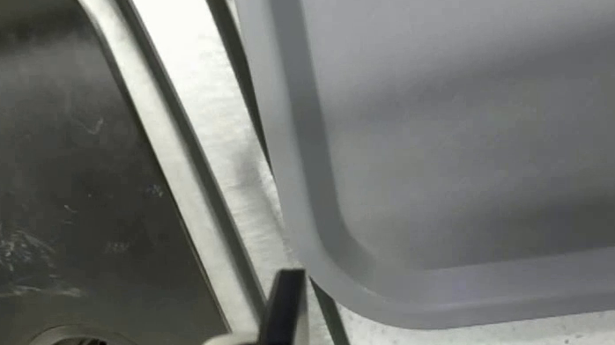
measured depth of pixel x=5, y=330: 470 millimeters
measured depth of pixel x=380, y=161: 254 millimeters
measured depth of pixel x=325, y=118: 250 millimeters
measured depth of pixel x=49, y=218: 430 millimeters
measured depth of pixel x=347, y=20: 237 millimeters
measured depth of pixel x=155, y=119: 262 millimeters
